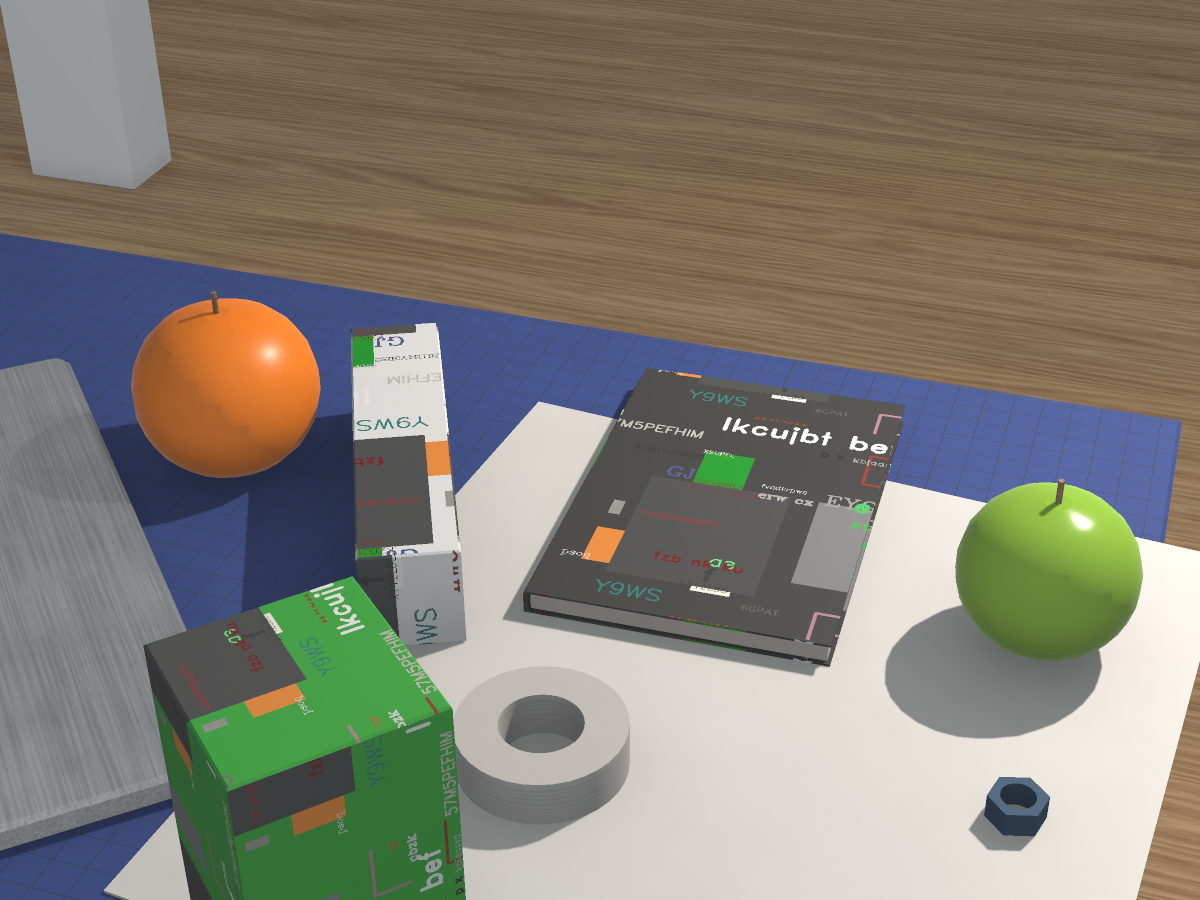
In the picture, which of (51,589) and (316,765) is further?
(51,589)

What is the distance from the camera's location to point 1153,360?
98.80 inches

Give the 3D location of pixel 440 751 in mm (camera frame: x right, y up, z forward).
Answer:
(-47, -88, 542)

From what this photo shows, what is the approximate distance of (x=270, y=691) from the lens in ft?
1.78

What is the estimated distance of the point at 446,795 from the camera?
21.74 inches

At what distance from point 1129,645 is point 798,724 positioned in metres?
0.14

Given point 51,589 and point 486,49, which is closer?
point 51,589

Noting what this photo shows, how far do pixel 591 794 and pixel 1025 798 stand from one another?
0.510 ft

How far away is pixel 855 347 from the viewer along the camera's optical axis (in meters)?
2.55

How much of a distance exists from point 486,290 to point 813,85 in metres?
0.94

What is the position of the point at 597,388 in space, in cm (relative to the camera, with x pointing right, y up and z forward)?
(-0.1, 3.0, 91.2)

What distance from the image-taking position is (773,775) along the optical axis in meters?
0.68

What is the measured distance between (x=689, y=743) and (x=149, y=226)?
2.35m

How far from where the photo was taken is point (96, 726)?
2.257 feet

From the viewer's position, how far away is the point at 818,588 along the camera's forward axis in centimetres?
75.6

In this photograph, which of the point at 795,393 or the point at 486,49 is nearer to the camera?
the point at 795,393

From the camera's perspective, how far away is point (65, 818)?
0.65 m
